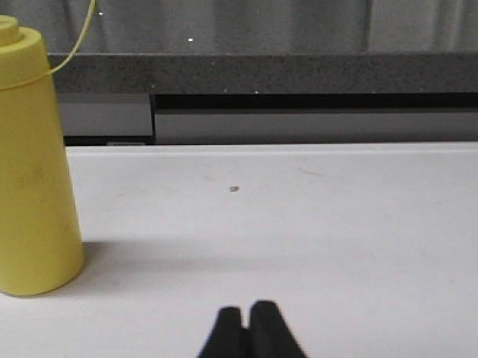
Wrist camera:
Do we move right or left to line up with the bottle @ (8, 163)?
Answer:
Left
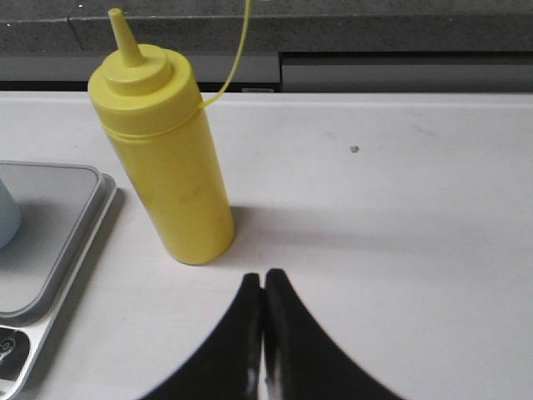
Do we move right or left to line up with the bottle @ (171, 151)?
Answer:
Left
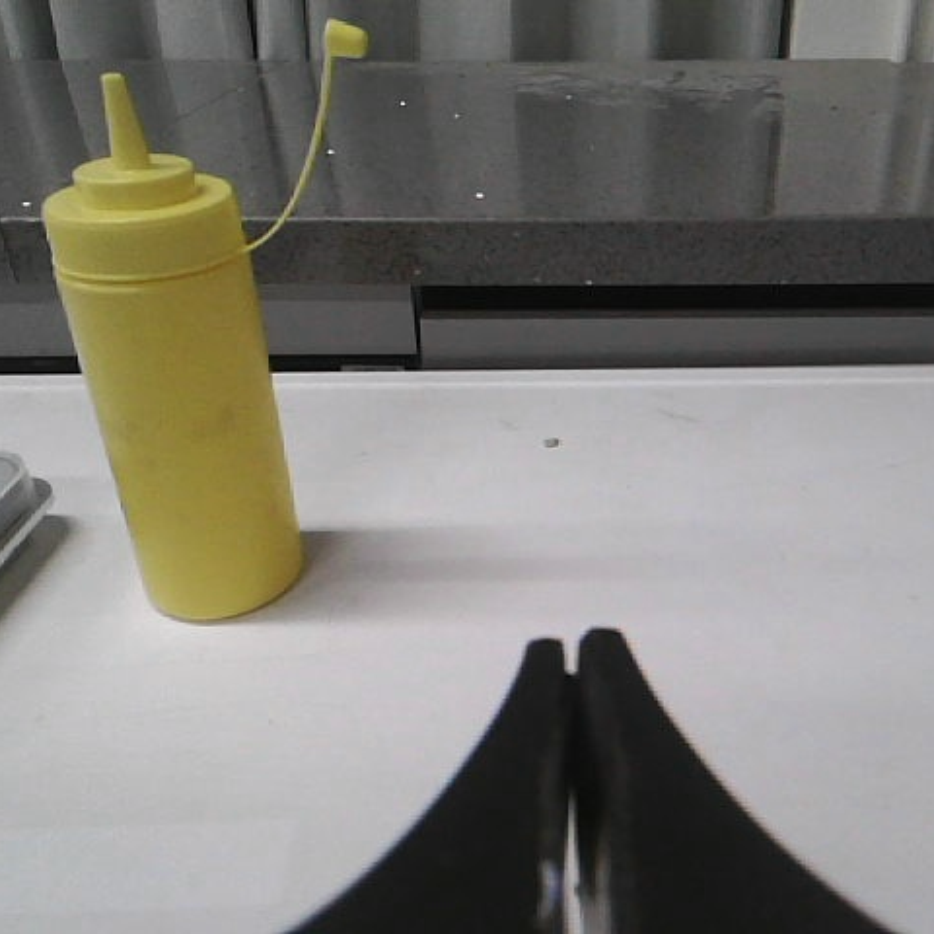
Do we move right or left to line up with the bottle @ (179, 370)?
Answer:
Left
